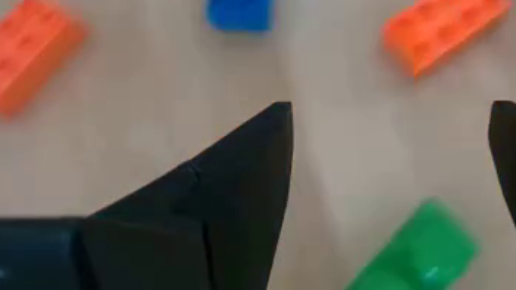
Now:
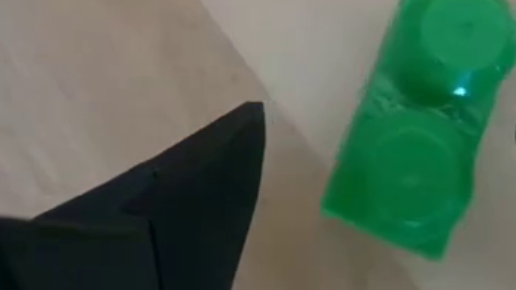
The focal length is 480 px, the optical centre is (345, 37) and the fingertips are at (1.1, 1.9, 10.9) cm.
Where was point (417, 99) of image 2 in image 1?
[401, 274]
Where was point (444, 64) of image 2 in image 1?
[423, 259]
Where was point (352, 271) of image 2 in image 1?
out of view
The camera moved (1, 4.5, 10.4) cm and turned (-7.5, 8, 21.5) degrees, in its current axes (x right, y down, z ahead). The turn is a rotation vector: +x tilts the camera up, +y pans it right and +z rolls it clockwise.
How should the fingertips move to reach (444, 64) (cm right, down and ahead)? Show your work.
In image 1: (423, 259)
Lens distortion: small
Without the rotation = (423, 259) rotated by (7.5, -8, -21.5) degrees = (414, 156)
Disparity in y = 156 − 64 = 92 px
Pixels from centre = 156 − 37 = 119 px
Depth = (focal length × move down − pixels from centre × move ahead) / disparity = (480 × 4.5 − 119 × 10.4) / 92 = (2160 − 1237.6) / 92 = 922.4 / 92 = 10.0 cm
Right of the camera = (x − centre x) × depth / focal length = (444 − 345) × 10.0 / 480 = 2.1 cm
Down from the camera = (y − centre y) × depth / focal length = (64 − 37) × 10.0 / 480 = 0.6 cm
Offset = (right, down, depth) − fingertips = (2.1, 0.6, 10.0) − (1.1, 1.9, 10.9) = (1.0, -1.3, -0.9) cm
Would the fingertips close on that exact spot? maybe
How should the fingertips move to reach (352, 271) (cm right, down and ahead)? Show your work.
In image 1: out of view, so can't triangulate
Depth by eye ≈ 12.3 cm
Right of the camera = (x − centre x) × depth / focal length = (352 − 345) × 12.3 / 480 = 0.2 cm
Down from the camera = (y − centre y) × depth / focal length = (271 − 37) × 12.3 / 480 = 6.0 cm
Offset = (right, down, depth) − fingertips = (0.2, 6.0, 12.3) − (1.1, 1.9, 10.9) = (-0.9, 4.1, 1.4) cm
Would the fingertips close on that exact spot? no
